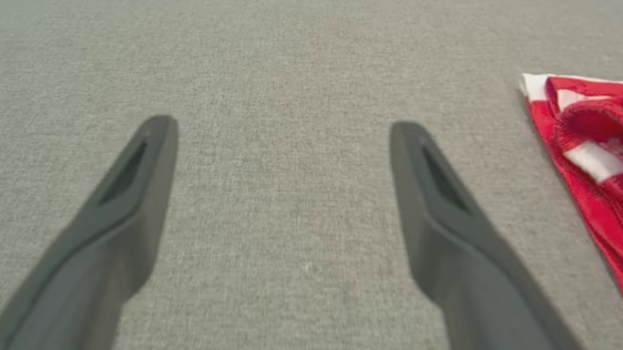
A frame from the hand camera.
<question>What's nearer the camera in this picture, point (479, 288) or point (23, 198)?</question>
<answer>Point (479, 288).</answer>
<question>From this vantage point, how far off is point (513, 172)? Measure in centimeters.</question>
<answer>24 cm.</answer>
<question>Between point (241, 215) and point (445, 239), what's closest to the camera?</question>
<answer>Point (445, 239).</answer>
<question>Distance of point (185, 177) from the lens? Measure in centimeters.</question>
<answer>24 cm.</answer>
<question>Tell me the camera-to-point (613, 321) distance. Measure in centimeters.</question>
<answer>19 cm.</answer>
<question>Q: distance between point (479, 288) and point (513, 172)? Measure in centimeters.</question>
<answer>18 cm.</answer>
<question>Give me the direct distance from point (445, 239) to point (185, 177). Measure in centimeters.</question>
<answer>17 cm.</answer>
